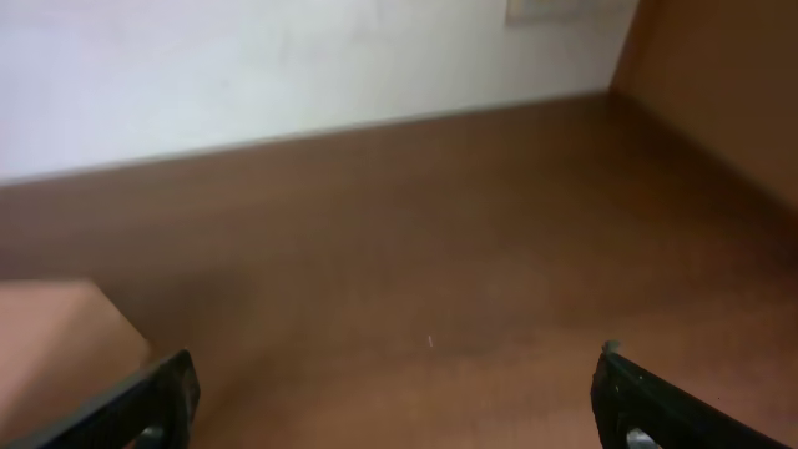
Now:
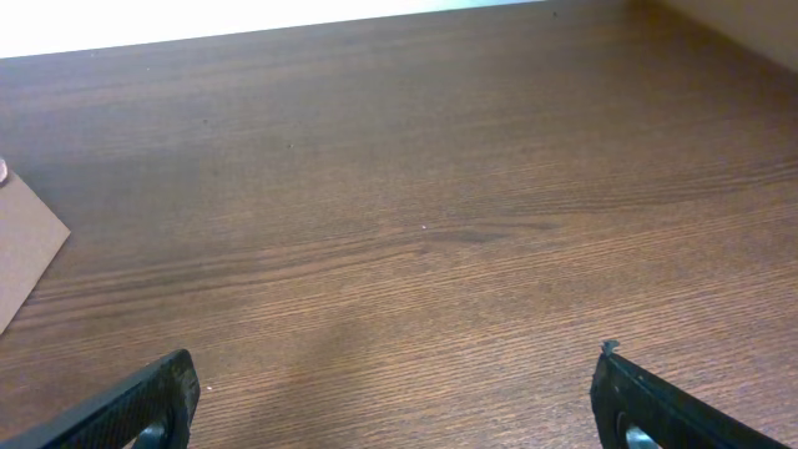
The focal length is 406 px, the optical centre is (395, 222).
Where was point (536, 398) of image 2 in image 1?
out of view
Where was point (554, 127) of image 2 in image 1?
[537, 243]
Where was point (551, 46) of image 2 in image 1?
[537, 155]
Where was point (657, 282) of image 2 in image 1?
hidden
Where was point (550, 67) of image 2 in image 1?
[535, 179]
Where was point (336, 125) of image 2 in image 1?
[356, 244]
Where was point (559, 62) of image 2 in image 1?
[543, 173]
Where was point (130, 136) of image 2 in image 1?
[188, 256]
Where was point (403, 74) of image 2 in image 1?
[411, 188]
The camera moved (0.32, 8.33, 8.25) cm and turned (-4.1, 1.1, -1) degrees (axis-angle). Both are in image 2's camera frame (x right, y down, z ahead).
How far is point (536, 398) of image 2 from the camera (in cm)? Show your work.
In image 1: out of view, so can't triangulate
Depth ≈ 21.4 cm
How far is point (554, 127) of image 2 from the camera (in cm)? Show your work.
In image 1: (537, 243)
Lens distortion: small
Corrected for the turn = (537, 243) rotated by (4.1, -1.1, 1) degrees = (528, 216)
Shift in y = 216 - 127 = 89 px
Pixels from centre = 216 - 222 = -6 px
Depth = (focal length × move down - pixels from centre × move ahead) / shift = (406 × 8.33 - (-6) × 8.25) / 89 = (3381.98 - (-49.5)) / 89 = 3431.48 / 89 = 38.6 cm
